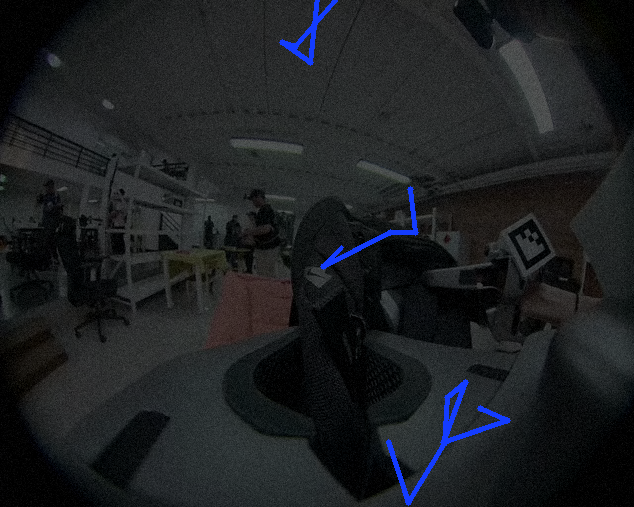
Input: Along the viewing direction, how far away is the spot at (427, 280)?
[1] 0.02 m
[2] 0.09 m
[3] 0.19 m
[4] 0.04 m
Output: [3]
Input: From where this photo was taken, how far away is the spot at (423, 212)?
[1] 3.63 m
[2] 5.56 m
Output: [1]
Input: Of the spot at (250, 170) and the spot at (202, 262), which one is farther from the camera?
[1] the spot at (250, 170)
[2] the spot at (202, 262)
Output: [1]
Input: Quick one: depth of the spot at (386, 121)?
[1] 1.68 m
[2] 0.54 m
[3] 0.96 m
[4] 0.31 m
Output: [1]
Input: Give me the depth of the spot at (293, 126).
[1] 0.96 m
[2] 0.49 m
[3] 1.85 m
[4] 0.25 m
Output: [3]
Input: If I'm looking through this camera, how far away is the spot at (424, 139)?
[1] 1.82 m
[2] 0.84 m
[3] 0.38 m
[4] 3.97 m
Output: [1]
